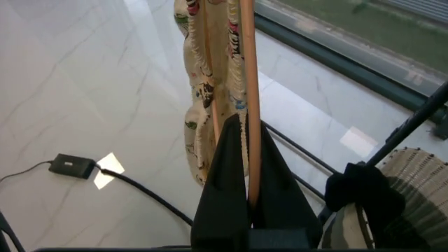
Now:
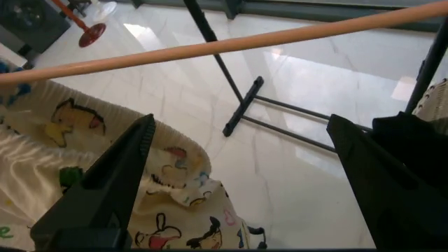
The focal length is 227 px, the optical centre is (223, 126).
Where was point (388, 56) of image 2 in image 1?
[358, 109]
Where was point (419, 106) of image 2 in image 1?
[383, 163]
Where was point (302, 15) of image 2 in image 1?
[298, 47]
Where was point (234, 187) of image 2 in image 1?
[195, 188]
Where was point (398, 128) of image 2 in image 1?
[367, 178]
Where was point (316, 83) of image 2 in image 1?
[293, 112]
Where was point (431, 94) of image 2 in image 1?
[394, 156]
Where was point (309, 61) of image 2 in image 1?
[293, 91]
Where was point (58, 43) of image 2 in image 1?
out of view
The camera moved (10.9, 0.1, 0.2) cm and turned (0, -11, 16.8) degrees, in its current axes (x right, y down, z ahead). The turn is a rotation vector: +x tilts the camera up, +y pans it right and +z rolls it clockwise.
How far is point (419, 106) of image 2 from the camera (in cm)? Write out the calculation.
Same point in image 1: (383, 163)
Lens distortion: small
Without the rotation = (383, 163) rotated by (0, 11, -16.8) degrees = (464, 106)
Disparity in x = 464 - 419 = 45 px
Pixels from centre = 464 - 223 = 241 px
Depth = (focal length × move right - pixels from centre × move ahead) / disparity = (227 × 10.9 - 241 × 0.2) / 45 = (2474.3 - 48.2) / 45 = 2426.1 / 45 = 53.9 cm
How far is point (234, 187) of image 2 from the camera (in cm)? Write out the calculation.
Same point in image 1: (195, 188)
Lens distortion: small
Without the rotation = (195, 188) rotated by (0, 11, -16.8) degrees = (257, 187)
Disparity in x = 257 - 234 = 23 px
Pixels from centre = 257 - 223 = 34 px
Depth = (focal length × move right - pixels from centre × move ahead) / disparity = (227 × 10.9 - 34 × 0.2) / 23 = (2474.3 - 6.8) / 23 = 2467.5 / 23 = 107.3 cm
